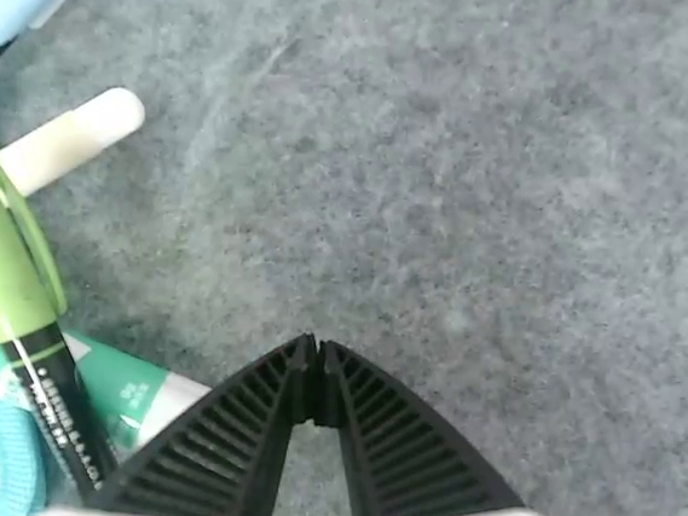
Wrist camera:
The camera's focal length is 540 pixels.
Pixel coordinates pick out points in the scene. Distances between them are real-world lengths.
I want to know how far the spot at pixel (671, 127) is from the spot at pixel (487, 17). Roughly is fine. About 0.06 metres.
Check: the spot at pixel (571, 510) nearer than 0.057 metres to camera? No.
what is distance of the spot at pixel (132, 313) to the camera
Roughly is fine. About 0.16 metres.
